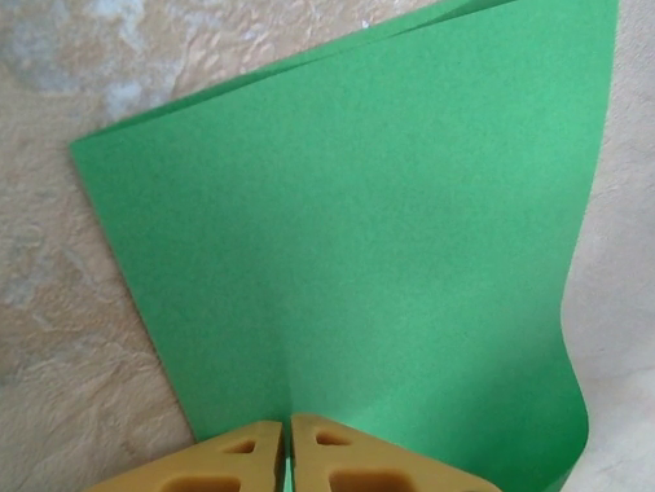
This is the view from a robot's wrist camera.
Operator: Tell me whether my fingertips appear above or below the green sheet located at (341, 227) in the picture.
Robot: In the picture, the fingertips are below the green sheet located at (341, 227).
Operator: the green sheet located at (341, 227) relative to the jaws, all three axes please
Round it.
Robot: Right: 1 centimetre, up: 4 centimetres and forward: 1 centimetre.
